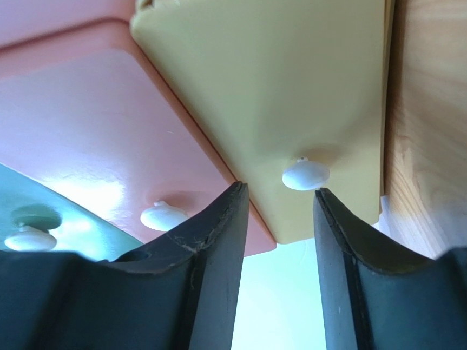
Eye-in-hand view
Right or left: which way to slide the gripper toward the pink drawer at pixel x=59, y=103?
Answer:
Left
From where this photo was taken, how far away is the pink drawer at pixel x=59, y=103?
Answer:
Approximately 10.8 cm
